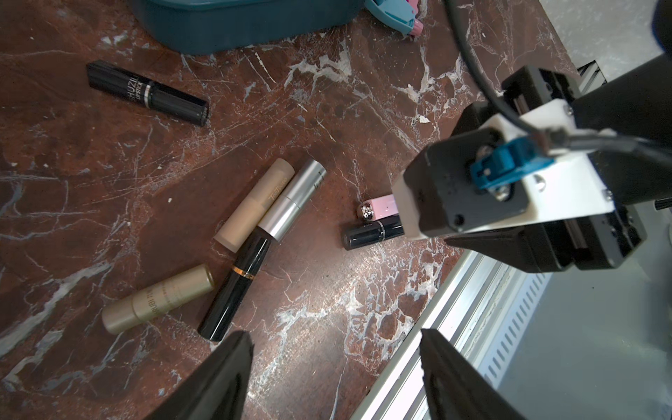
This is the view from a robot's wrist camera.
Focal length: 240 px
**Question:** Is it wrong to say that the gold tube located at (158, 300) sits right of the silver tube located at (294, 200) from the camera's point of view?
**Answer:** yes

**Question:** With the origin at the silver tube located at (294, 200) and x increasing to the right in the image, is the gold tube located at (158, 300)'s x coordinate negative or positive?
**Answer:** negative

**Question:** Suppose the image is mirrored top-to-bottom; is the silver tube located at (294, 200) then positioned lower in it than the gold tube located at (158, 300)?
**Answer:** yes

**Question:** Tearing strips off a print of this image starting at its top, which of the gold tube located at (158, 300) or the silver tube located at (294, 200) is torn away first?
**Answer:** the silver tube

